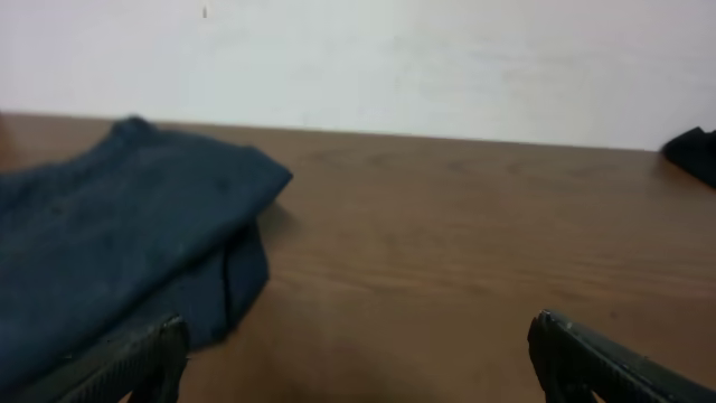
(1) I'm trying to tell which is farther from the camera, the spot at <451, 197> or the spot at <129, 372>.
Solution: The spot at <451, 197>.
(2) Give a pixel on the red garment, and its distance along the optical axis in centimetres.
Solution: No red garment in view, so I can't say.
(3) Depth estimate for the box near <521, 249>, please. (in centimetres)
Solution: I can't spot any box.
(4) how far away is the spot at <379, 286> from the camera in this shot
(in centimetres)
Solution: Roughly 33.1 centimeters.
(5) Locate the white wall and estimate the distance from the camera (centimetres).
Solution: <369, 56>, 54.7 centimeters
